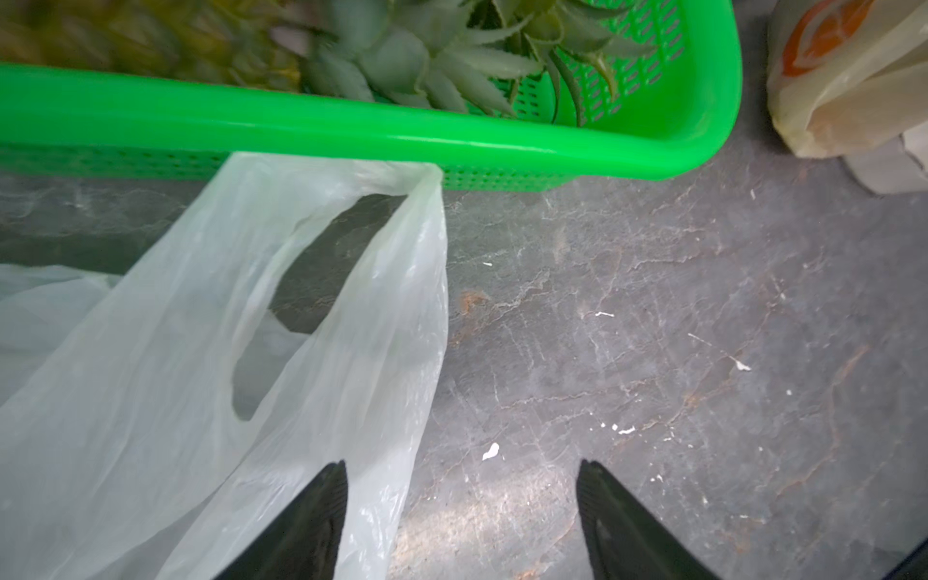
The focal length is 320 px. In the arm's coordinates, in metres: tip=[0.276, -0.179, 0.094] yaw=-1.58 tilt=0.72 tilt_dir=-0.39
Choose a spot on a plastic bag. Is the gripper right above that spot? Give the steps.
Plastic bag: at (201, 353)
Going straight down, the gripper lands at: (413, 425)
Gap right in the picture ≈ -0.085 m
Gap up in the picture ≈ 0.033 m
Picture right, in the arm's axes = (cos(yaw), sin(yaw)) = (cos(-1.58), sin(-1.58)) = (-0.009, -1.000)
Picture up, in the arm's axes = (-sin(yaw), cos(yaw)) = (1.000, -0.009)
Move = gap right · picture right + gap up · picture up = -0.085 · (-0.009, -1.000) + 0.033 · (1.000, -0.009) = (0.034, 0.085) m
Target = tip + move = (0.276, -0.179) + (0.034, 0.085) = (0.310, -0.094) m
Length of the move = √(0.034² + 0.085²) = 0.092 m
Lined up (within 0.02 m)? 0.092 ≥ 0.02, so no
